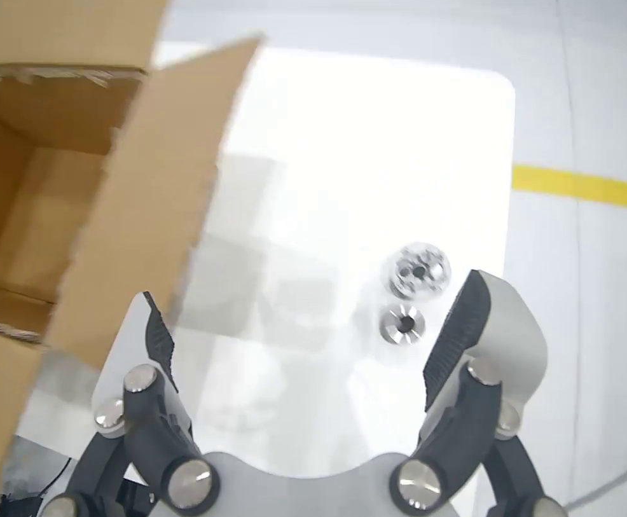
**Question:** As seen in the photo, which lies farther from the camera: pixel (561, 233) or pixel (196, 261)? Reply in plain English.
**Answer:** Pixel (561, 233) is deeper.

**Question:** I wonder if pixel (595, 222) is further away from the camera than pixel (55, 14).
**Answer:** Yes

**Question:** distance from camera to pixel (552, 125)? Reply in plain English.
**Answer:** It's about 1.037 m away.

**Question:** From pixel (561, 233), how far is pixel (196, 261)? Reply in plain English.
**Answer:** 1.038 m

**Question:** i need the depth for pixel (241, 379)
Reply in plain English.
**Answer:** Looks like 0.341 m.

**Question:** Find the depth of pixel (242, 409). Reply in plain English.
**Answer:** Maybe 0.333 m.

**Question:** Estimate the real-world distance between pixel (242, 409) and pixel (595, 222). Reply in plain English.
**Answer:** 1.141 m or so.

